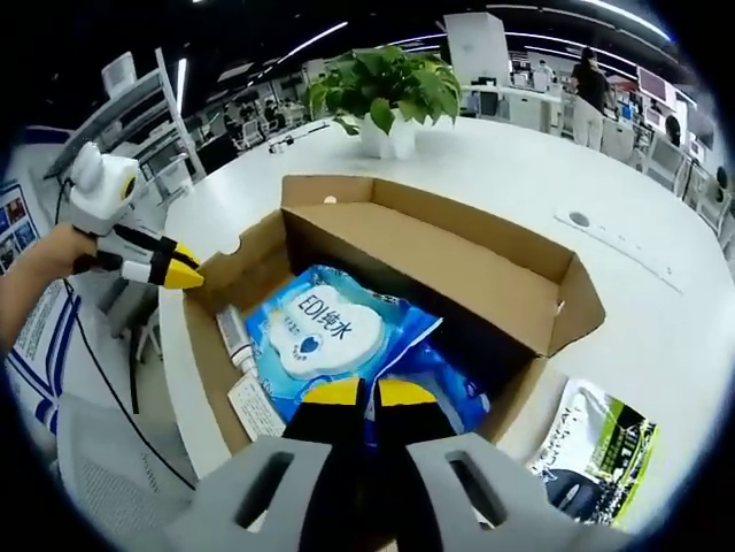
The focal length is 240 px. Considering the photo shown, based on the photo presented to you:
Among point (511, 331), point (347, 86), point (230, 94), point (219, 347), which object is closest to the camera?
point (511, 331)

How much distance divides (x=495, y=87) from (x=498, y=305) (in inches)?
141.40

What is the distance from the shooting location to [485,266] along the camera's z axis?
7.72 inches

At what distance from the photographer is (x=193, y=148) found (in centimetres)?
136.4

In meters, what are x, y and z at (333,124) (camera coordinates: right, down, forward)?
(-0.187, -0.779, 1.110)

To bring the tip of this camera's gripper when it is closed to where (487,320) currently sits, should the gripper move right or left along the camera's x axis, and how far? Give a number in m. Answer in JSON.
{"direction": "right", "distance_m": 0.052}

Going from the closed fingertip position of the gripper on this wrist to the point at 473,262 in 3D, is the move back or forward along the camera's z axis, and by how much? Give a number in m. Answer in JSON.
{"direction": "forward", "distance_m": 0.072}

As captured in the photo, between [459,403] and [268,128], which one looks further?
[268,128]

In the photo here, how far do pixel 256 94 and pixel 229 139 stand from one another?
13.308 ft

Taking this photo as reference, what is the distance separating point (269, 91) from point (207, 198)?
6.10 meters

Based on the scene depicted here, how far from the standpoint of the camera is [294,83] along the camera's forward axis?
473.7 cm

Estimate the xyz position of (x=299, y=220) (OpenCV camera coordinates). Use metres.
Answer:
(-0.074, -0.054, 0.246)

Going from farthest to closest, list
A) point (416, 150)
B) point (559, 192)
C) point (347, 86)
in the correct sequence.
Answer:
1. point (416, 150)
2. point (347, 86)
3. point (559, 192)

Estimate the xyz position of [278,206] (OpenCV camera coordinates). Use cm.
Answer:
(-19.9, -14.3, 49.4)

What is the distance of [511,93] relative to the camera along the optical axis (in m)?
1.84

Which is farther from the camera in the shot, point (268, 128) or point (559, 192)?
point (268, 128)

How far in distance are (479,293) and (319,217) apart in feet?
0.57

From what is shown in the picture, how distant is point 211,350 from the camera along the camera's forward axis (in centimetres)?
17.9

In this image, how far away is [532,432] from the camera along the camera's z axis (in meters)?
0.13

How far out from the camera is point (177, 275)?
0.19 meters

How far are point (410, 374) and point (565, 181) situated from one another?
508 mm

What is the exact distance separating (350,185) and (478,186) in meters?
0.23

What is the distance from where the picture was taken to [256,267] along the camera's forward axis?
0.27 metres

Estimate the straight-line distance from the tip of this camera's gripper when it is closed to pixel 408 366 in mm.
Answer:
11

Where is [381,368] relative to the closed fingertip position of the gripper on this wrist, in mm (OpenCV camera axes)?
(-5, -5, -9)

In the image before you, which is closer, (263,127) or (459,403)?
(459,403)

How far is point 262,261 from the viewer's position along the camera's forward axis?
0.902 ft
